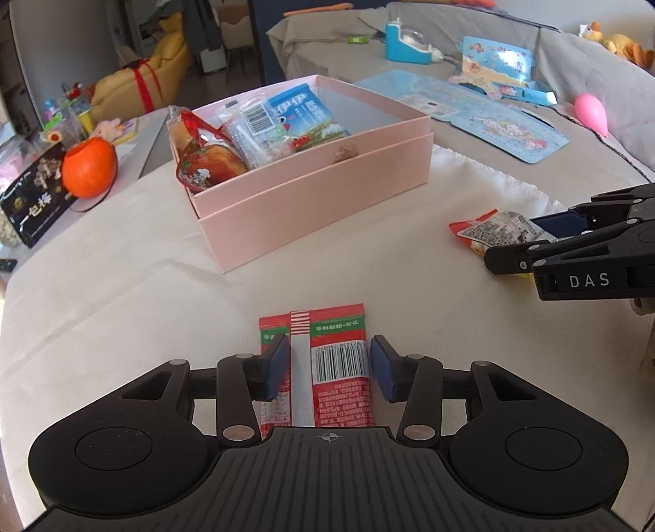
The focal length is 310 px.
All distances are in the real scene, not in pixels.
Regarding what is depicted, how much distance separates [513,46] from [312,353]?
3.955ft

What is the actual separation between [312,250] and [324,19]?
1.811 metres

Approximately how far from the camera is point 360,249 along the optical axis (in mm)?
216

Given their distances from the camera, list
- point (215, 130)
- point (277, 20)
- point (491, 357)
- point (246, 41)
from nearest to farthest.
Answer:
1. point (491, 357)
2. point (215, 130)
3. point (277, 20)
4. point (246, 41)

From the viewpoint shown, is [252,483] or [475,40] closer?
[252,483]

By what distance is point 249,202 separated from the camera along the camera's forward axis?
0.609 feet

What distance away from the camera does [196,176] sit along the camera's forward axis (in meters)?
0.184

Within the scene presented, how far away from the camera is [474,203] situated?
0.239 meters

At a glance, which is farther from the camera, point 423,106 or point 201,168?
point 423,106

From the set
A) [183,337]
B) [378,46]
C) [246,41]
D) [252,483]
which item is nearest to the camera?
[252,483]

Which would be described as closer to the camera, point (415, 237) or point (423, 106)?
point (415, 237)

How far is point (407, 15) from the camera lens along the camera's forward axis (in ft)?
3.941

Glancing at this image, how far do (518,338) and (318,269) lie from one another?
0.139 m

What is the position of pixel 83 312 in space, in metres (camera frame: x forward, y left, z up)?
(0.197, 0.208, -0.036)

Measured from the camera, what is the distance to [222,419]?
67 mm

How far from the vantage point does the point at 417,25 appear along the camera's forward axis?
1165 millimetres

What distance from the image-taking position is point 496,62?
0.780m

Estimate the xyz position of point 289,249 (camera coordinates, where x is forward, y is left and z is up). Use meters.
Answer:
(0.222, 0.028, 0.016)

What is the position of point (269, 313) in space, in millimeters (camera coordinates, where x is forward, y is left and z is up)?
(187, 36, -27)

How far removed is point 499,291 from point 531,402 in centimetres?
13.5

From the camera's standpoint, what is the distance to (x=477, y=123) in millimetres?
538

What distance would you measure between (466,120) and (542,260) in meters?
0.569

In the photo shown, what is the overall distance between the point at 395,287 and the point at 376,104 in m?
0.195
